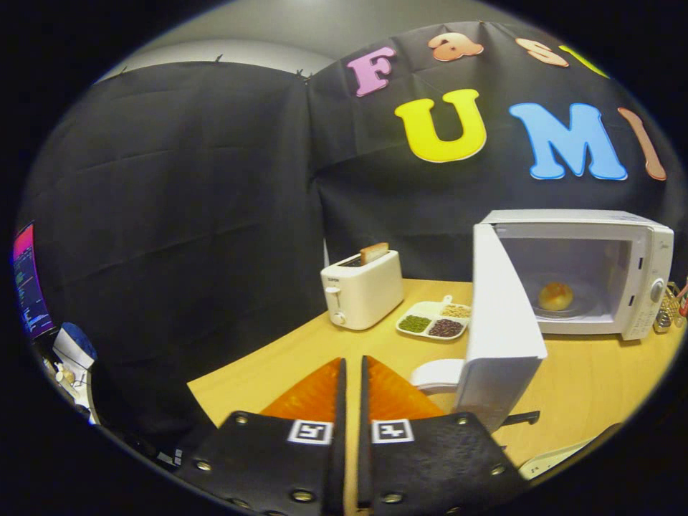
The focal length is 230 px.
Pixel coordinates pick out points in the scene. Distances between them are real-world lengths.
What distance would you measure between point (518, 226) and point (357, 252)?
706 millimetres

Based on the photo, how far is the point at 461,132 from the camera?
0.577 meters

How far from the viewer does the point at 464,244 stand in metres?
0.678

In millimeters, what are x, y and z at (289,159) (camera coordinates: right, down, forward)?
(-219, -450, 843)

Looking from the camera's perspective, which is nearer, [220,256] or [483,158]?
[483,158]

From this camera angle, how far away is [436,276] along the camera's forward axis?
2.503 feet

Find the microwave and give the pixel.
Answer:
[638, 287]

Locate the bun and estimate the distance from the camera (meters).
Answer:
(555, 295), 0.286 meters

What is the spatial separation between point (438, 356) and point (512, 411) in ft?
0.640

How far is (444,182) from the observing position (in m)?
0.667

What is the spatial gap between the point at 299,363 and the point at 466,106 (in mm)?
965

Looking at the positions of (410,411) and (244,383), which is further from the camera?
(244,383)

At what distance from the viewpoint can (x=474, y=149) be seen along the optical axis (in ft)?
1.869

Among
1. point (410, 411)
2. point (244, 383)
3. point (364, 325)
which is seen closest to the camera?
point (410, 411)

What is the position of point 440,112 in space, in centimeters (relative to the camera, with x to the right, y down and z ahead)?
(31.1, -56.9, 59.1)

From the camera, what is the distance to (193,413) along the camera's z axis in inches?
22.30

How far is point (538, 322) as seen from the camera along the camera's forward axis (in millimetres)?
282

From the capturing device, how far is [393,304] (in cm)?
59.5

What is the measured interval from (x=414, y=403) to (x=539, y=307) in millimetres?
394
